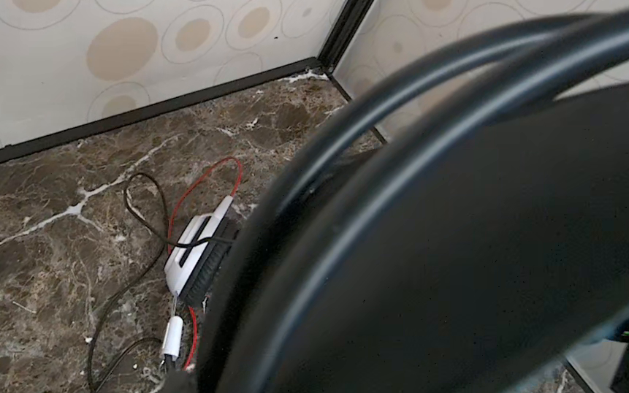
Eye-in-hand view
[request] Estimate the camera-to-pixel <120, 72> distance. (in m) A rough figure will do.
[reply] 0.64 metres
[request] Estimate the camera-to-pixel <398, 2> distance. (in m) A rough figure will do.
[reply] 0.82 metres
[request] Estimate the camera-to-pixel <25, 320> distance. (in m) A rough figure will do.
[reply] 0.49 metres
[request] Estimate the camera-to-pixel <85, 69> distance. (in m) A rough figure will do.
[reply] 0.59 metres
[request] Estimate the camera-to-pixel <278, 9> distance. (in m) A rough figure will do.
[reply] 0.76 metres
